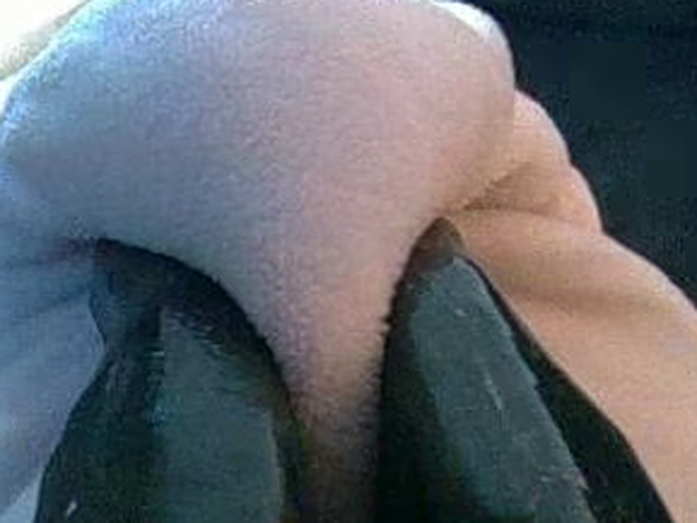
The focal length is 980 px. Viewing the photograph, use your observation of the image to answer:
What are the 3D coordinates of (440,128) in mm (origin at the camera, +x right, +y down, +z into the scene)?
(7, -11, 84)

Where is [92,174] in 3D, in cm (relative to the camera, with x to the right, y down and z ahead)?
(-2.2, -0.8, 8.2)

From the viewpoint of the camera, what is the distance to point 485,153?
9.4cm

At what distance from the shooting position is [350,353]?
70mm

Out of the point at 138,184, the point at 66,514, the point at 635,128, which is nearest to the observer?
the point at 66,514

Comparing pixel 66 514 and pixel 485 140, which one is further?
pixel 485 140

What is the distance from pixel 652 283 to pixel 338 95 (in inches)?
2.41

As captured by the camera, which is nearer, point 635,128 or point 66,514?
point 66,514

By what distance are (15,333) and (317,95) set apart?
50 mm

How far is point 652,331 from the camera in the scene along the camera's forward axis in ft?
0.39

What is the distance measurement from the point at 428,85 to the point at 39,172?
1.40 inches

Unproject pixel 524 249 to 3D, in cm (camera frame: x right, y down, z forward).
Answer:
(1.8, -0.1, 10.4)

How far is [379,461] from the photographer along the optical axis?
68 millimetres

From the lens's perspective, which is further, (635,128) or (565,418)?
(635,128)

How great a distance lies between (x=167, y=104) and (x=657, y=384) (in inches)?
2.44

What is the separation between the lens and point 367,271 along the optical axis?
0.07 m

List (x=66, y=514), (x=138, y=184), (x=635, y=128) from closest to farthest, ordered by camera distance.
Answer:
(x=66, y=514) < (x=138, y=184) < (x=635, y=128)

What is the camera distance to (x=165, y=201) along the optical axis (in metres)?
0.08

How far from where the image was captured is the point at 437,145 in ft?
0.27

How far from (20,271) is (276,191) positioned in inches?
1.56

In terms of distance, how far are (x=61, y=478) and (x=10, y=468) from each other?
0.04m

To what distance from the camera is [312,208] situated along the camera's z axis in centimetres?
7.3

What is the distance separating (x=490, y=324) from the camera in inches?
2.73
